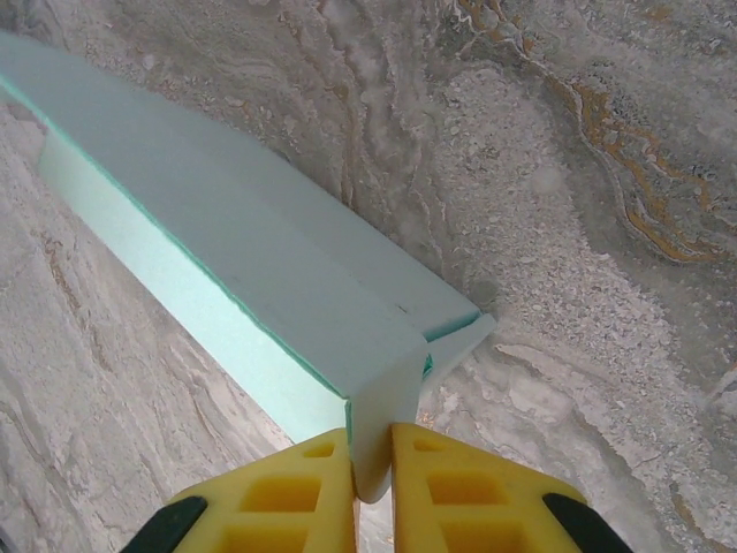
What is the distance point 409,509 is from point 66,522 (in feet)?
1.184

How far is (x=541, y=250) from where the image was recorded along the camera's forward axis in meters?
0.190

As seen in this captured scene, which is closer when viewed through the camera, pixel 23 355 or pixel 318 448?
pixel 318 448

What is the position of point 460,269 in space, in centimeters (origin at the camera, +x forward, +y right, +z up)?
(20.4, 4.1, 0.4)

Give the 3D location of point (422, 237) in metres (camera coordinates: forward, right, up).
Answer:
(0.213, 0.025, 0.018)

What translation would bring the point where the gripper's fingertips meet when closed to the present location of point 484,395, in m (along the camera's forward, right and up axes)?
(0.105, 0.049, -0.017)

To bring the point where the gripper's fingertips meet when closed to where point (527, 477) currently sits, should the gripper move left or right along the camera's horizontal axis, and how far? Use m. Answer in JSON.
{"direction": "right", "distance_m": 0.023}

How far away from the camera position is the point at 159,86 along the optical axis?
290mm

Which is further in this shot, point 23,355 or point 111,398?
point 23,355

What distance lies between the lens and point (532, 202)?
7.57 inches

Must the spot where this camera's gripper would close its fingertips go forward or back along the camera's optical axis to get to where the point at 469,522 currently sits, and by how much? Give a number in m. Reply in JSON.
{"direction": "back", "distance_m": 0.035}

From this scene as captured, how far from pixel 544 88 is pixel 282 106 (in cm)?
13.6

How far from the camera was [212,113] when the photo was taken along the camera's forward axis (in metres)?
0.269

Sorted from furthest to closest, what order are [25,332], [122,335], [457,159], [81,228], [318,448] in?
[25,332], [81,228], [122,335], [457,159], [318,448]

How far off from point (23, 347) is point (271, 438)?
234mm

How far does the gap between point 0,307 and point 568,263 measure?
1.354 ft

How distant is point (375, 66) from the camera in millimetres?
225

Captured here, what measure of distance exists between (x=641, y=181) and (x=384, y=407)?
149 millimetres

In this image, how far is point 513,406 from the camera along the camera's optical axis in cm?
19.3

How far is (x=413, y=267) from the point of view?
0.660 ft

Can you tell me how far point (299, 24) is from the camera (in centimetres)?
24.5

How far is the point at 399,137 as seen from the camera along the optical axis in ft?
0.719

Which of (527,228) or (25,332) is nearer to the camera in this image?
(527,228)

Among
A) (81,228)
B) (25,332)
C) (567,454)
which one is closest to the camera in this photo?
(567,454)

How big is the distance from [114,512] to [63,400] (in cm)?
8.7

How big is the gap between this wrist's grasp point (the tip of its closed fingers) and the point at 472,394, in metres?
0.117

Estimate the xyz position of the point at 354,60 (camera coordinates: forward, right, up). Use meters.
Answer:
(0.231, -0.008, 0.112)
